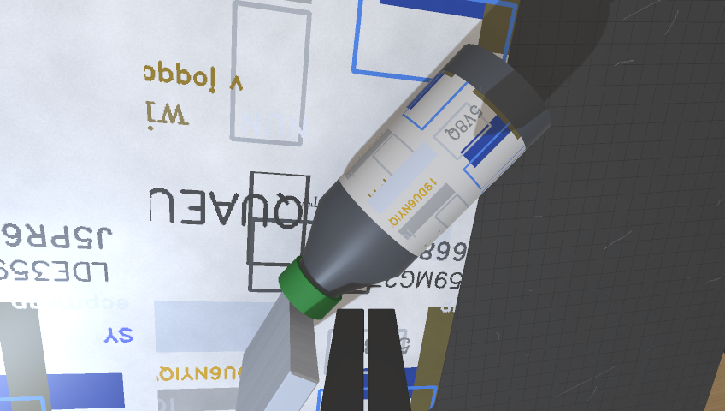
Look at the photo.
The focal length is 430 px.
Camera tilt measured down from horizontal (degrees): 68
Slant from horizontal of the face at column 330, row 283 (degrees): 26
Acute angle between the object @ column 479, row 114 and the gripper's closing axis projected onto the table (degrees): 46
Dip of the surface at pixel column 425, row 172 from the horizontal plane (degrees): 21
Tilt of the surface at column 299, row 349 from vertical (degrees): 0
